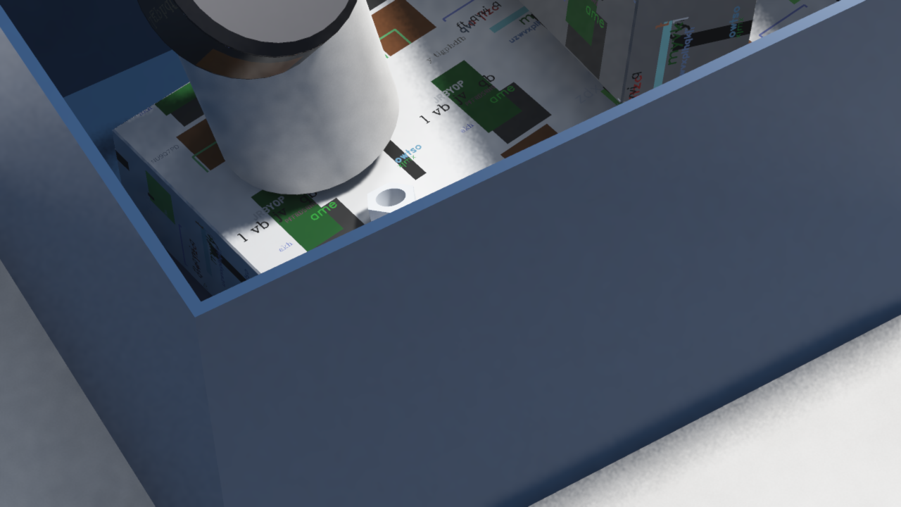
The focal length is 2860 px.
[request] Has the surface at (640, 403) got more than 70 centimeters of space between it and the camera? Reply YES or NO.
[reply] YES
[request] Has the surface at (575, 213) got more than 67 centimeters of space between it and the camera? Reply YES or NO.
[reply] YES
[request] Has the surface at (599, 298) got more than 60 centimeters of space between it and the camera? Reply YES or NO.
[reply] YES
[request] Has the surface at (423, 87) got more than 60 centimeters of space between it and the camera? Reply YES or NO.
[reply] YES
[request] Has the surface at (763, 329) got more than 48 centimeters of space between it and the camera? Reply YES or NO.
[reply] YES
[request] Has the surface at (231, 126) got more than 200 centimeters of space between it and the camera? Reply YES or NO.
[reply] NO
